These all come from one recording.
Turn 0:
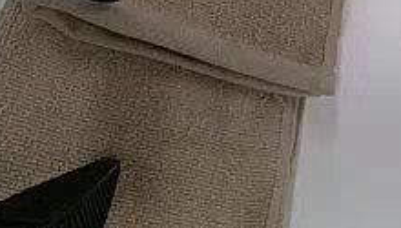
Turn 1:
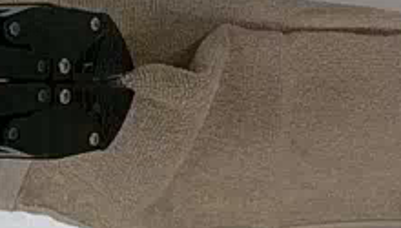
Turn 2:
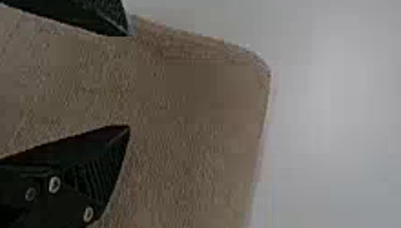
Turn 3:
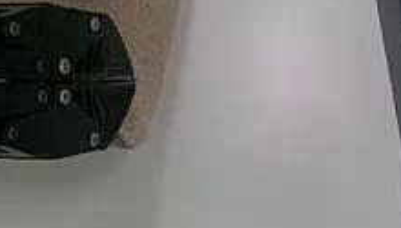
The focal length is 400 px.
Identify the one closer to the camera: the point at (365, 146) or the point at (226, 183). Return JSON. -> {"estimate": "point at (226, 183)"}
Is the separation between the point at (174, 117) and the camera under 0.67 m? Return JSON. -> {"estimate": true}
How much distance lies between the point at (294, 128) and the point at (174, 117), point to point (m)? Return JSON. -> {"estimate_m": 0.097}
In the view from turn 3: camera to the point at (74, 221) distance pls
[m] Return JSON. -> {"estimate_m": 0.230}
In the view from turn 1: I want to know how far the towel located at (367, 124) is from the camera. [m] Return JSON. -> {"estimate_m": 0.283}
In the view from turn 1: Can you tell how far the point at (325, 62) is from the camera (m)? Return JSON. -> {"estimate_m": 0.260}
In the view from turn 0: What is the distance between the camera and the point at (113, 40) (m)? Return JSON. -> {"estimate_m": 0.206}
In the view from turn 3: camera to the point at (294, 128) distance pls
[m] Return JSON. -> {"estimate_m": 0.307}
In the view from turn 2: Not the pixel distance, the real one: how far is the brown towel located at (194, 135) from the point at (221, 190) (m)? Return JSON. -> {"estimate_m": 0.042}
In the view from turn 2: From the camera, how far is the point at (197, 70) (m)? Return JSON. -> {"estimate_m": 0.294}
